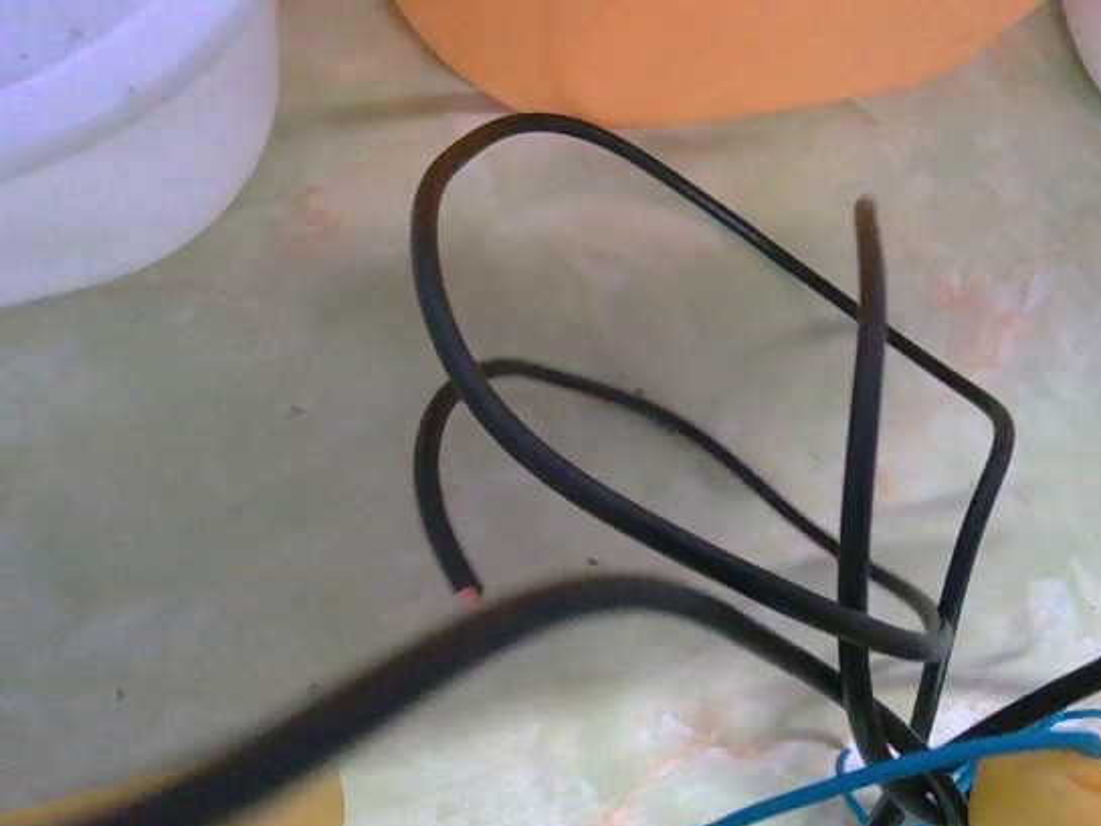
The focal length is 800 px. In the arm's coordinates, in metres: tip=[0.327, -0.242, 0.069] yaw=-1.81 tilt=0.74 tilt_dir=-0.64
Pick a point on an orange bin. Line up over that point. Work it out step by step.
Orange bin: at (609, 61)
Where the gripper would land: (556, 689)
Gap right in the image ≈ -0.003 m
Gap up in the image ≈ 0.101 m
Image right, in the arm's axes = (cos(yaw), sin(yaw)) = (cos(-1.81), sin(-1.81)) = (-0.237, -0.972)
Image up, in the arm's axes = (-sin(yaw), cos(yaw)) = (0.972, -0.237)
Move = gap right × image right + gap up × image up = -0.003 × (-0.237, -0.972) + 0.101 × (0.972, -0.237) = (0.099, -0.021) m
Target = tip + move = (0.327, -0.242) + (0.099, -0.021) = (0.426, -0.263) m
Length of the move = √(0.099² + (-0.021)²) = 0.101 m
Lined up before moving (within 0.02 m)? 0.101 ≥ 0.02, so no
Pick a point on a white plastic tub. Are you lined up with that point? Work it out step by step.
White plastic tub: at (136, 101)
Where the gripper would land: (556, 689)
Gap right in the image ≈ -0.057 m
Gap up in the image ≈ 0.062 m
Image right, in the arm's axes = (cos(yaw), sin(yaw)) = (cos(-1.81), sin(-1.81)) = (-0.237, -0.972)
Image up, in the arm's axes = (-sin(yaw), cos(yaw)) = (0.972, -0.237)
Move = gap right × image right + gap up × image up = -0.057 × (-0.237, -0.972) + 0.062 × (0.972, -0.237) = (0.074, 0.041) m
Target = tip + move = (0.327, -0.242) + (0.074, 0.041) = (0.401, -0.201) m
Length of the move = √(0.074² + 0.041²) = 0.085 m
Lined up (within 0.02 m)? 0.085 ≥ 0.02, so no
